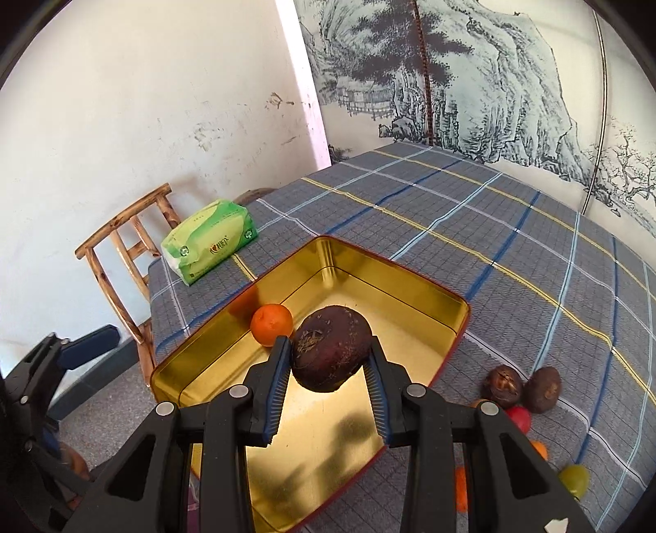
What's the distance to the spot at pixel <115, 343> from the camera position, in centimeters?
13.5 centimeters

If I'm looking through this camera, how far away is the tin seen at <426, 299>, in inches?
8.5 inches

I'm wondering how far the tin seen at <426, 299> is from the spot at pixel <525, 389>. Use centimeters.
12.5 centimeters

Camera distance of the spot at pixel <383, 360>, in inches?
3.8 inches

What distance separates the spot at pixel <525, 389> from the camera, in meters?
0.141 meters

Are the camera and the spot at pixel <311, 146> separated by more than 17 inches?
yes

